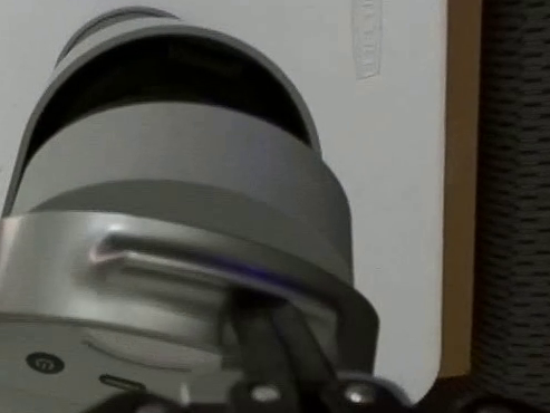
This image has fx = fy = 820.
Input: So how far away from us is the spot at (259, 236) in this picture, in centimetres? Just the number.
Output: 17.5
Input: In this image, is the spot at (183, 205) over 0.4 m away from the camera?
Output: No.
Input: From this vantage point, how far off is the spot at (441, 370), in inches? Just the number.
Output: 27.3
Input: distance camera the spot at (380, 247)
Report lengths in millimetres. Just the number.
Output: 627
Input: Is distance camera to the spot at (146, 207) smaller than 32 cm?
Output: Yes.
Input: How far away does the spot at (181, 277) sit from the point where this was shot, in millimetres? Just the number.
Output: 168
